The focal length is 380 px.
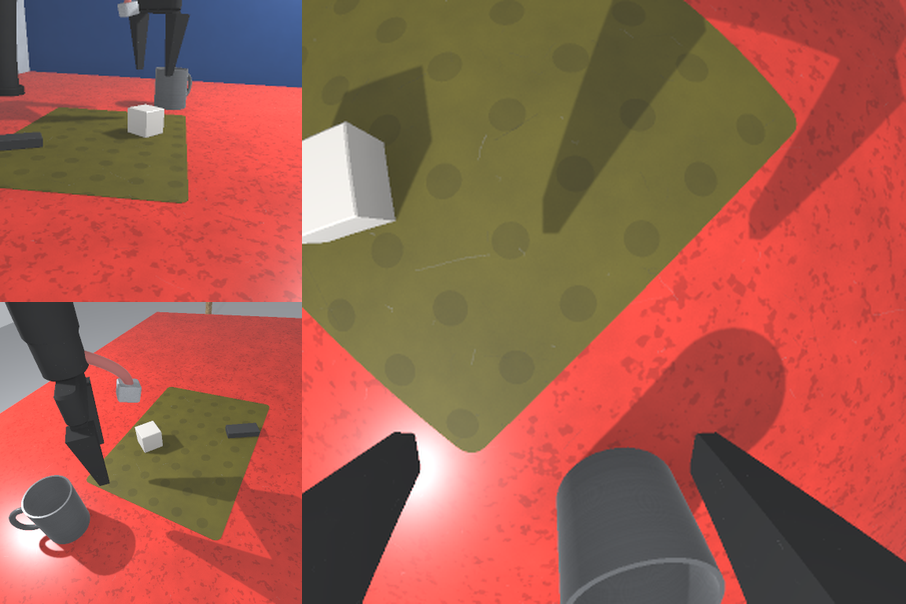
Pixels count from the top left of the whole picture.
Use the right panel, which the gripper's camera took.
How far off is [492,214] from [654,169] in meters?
0.090

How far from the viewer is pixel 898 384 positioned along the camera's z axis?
9.97 inches

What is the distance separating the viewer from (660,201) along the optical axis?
0.202 metres

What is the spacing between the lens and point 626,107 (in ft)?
0.627

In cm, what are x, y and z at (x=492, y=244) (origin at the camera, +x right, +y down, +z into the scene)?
(-5.8, -3.1, 19.2)

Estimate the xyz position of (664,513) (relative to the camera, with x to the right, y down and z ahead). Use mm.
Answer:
(32, 99, 161)

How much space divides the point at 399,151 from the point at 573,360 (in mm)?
152

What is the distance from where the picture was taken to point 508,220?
192 mm

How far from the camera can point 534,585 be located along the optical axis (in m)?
0.233

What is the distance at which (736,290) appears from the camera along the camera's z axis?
0.711 ft

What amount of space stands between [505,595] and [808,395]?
27.8cm

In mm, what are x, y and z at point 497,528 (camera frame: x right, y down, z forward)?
(-70, 154, 219)

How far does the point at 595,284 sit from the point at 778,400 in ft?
0.482

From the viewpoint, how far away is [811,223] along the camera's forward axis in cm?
21.8

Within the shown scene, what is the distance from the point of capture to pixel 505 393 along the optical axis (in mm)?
205

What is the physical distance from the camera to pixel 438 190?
0.601 ft

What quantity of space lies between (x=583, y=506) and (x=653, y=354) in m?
0.092
